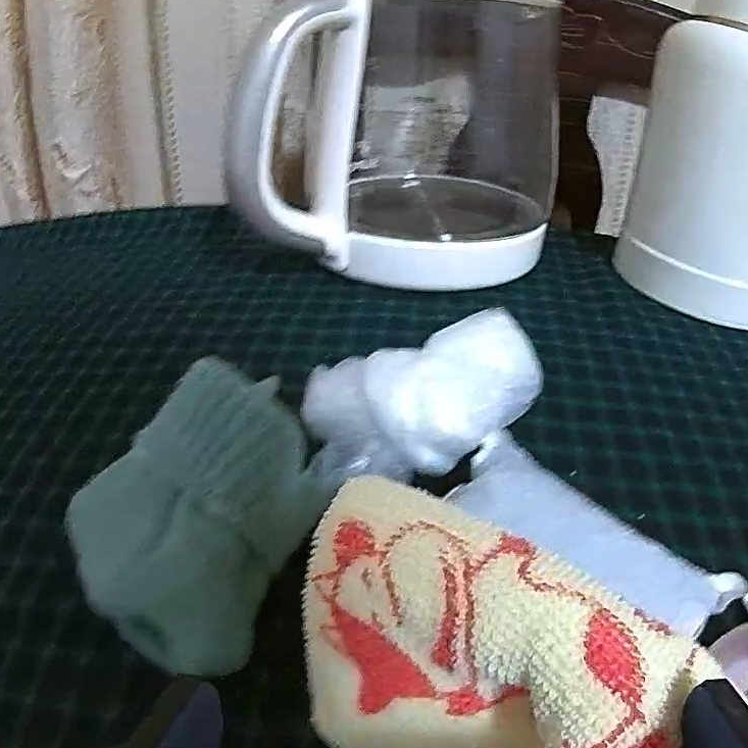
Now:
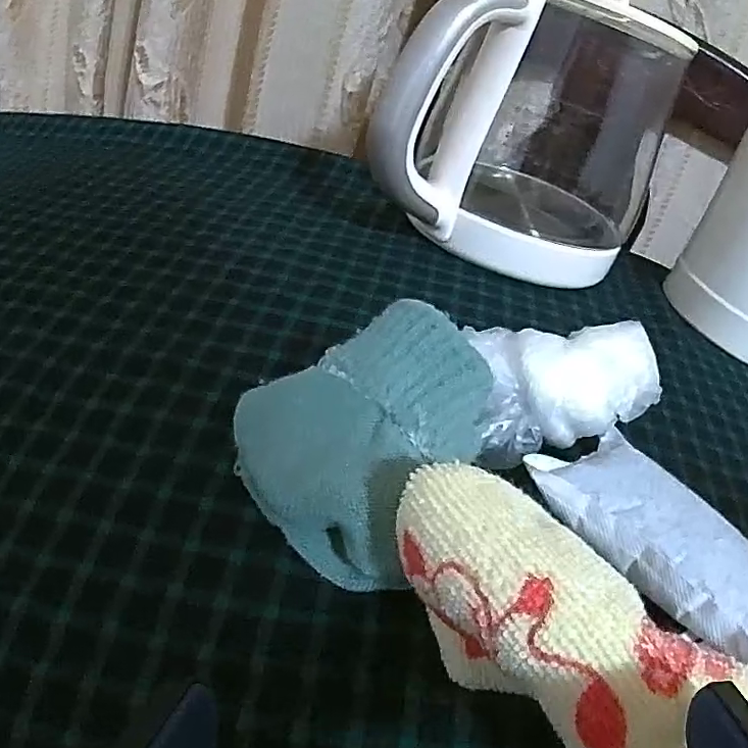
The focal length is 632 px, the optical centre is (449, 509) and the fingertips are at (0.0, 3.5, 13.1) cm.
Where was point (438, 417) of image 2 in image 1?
[230, 483]
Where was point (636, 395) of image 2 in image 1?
[501, 396]
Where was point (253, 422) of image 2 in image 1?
[82, 524]
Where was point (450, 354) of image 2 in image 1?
[235, 414]
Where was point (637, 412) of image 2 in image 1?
[512, 415]
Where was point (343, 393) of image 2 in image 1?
[142, 479]
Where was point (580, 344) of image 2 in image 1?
[430, 353]
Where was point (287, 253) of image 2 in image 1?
[182, 322]
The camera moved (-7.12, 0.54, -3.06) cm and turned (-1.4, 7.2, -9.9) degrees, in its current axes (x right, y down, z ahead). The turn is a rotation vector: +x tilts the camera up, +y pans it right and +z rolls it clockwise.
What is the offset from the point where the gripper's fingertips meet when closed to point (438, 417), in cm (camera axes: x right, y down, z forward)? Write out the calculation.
Same point in image 1: (230, 483)
Lens distortion: small
With the camera's turn undone = (230, 483) rotated by (1.4, -7.2, 9.9) degrees = (146, 419)
Disparity in x = 146 - 438 = -292 px
Pixels from centre = 146 - 449 = -303 px
Depth = (focal length * move right - pixels from centre * move ahead) / disparity = (632 * (-7.12) - (-303) * (-3.06)) / (-292) = (-4499.84 - 927.18) / (-292) = -5427.02 / (-292) = 18.6 cm
Right of the camera = (x - centre x) * depth / focal length = (438 - 449) * 18.6 / 632 = -0.3 cm
Down from the camera = (y - centre y) * depth / focal length = (417 - 509) * 18.6 / 632 = -2.7 cm
Offset = (right, down, depth) - fingertips = (-0.3, -2.7, 18.6) - (0.0, 3.5, 13.1) = (-0.3, -6.2, 5.5) cm
Would the fingertips close on that exact spot? no
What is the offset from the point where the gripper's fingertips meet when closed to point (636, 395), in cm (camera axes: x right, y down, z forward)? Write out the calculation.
Same point in image 1: (501, 396)
Lens distortion: small
With the camera's turn undone = (501, 396) rotated by (1.4, -7.2, 9.9) degrees = (442, 384)
Disparity in x = 442 - 636 = -194 px
Pixels from centre = 442 - 449 = -7 px
Depth = (focal length * move right - pixels from centre * move ahead) / disparity = (632 * (-7.12) - (-7) * (-3.06)) / (-194) = (-4499.84 - 21.42) / (-194) = -4521.26 / (-194) = 23.3 cm
Right of the camera ~ 7.2 cm
Down from the camera ~ -4.4 cm
Offset = (right, down, depth) - fingertips = (7.2, -4.4, 23.3) - (0.0, 3.5, 13.1) = (7.2, -7.9, 10.2) cm
Would the fingertips close on that exact spot? no
